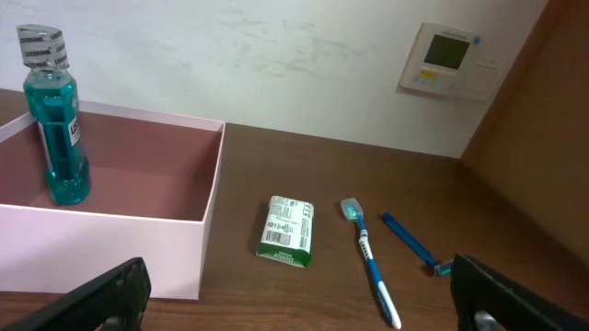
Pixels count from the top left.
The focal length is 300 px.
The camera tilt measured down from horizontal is 29°.
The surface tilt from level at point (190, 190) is 2°.
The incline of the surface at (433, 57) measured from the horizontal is 89°.
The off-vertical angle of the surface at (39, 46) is 6°.
